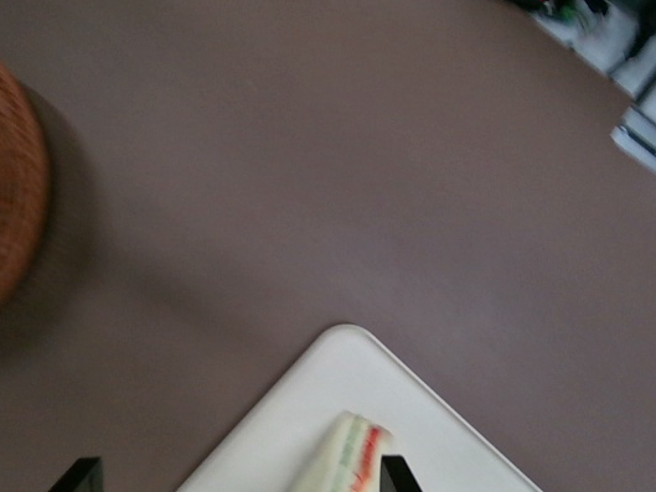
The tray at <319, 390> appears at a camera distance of 17.7 inches.
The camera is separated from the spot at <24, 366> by 17.0 inches.
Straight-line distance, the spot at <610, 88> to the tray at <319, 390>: 16.1 inches.
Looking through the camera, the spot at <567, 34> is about 19.3 inches away.
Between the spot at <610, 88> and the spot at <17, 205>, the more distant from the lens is the spot at <610, 88>.
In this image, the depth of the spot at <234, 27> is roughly 18.4 inches.
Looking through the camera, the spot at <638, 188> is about 19.1 inches away.
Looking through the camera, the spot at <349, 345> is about 17.8 inches away.
